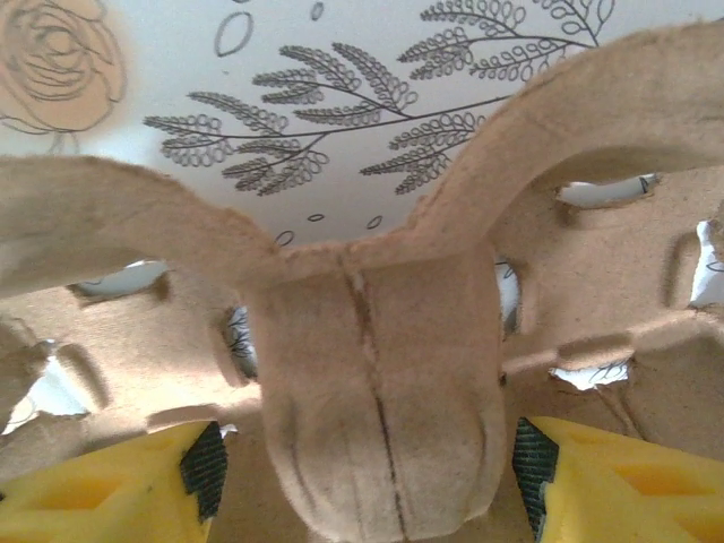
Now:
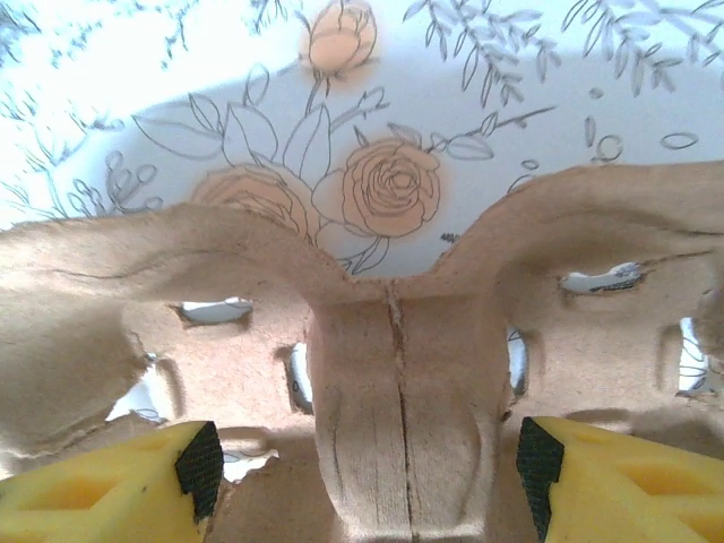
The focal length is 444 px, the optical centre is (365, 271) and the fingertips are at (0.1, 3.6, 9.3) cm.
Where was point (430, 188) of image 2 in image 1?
[104, 49]
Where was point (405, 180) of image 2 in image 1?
[63, 40]
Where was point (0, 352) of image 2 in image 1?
out of view
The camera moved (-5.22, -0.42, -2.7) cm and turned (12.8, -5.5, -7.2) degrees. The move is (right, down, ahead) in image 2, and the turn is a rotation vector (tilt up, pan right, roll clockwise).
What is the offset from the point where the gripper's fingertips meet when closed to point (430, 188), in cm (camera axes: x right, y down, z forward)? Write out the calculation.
Same point in image 1: (104, 49)
Lens distortion: small
With the camera's turn undone = (104, 49) rotated by (-12.8, 5.5, 7.2) degrees = (197, 145)
Parallax in x = 197 - 430 = -233 px
Pixels from centre = 197 - 365 = -168 px
Depth = (focal length * move right - pixels from centre * move ahead) / parallax = (444 * (-5.22) - (-168) * (-2.7)) / (-233) = (-2317.68 - 453.6) / (-233) = -2771.28 / (-233) = 11.9 cm
Right of the camera = (x - centre x) * depth / focal length = (430 - 365) * 11.9 / 444 = 1.7 cm
Down from the camera = (y - centre y) * depth / focal length = (188 - 271) * 11.9 / 444 = -2.2 cm
Offset = (right, down, depth) - fingertips = (1.7, -2.2, 11.9) - (0.1, 3.6, 9.3) = (1.6, -5.8, 2.6) cm
If I closed now, would that point be between the fingertips? no
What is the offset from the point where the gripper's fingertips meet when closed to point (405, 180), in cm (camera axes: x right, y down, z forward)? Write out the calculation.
Same point in image 1: (63, 40)
Lens distortion: small
With the camera's turn undone = (63, 40) rotated by (-12.8, 5.5, 7.2) degrees = (165, 135)
Parallax in x = 165 - 405 = -240 px
Pixels from centre = 165 - 365 = -200 px
Depth = (focal length * move right - pixels from centre * move ahead) / parallax = (444 * (-5.22) - (-200) * (-2.7)) / (-240) = (-2317.68 - 540) / (-240) = -2857.68 / (-240) = 11.9 cm
Right of the camera = (x - centre x) * depth / focal length = (405 - 365) * 11.9 / 444 = 1.1 cm
Down from the camera = (y - centre y) * depth / focal length = (180 - 271) * 11.9 / 444 = -2.4 cm
Offset = (right, down, depth) - fingertips = (1.1, -2.4, 11.9) - (0.1, 3.6, 9.3) = (1.0, -6.0, 2.6) cm
If I closed now, would that point be between the fingertips? no
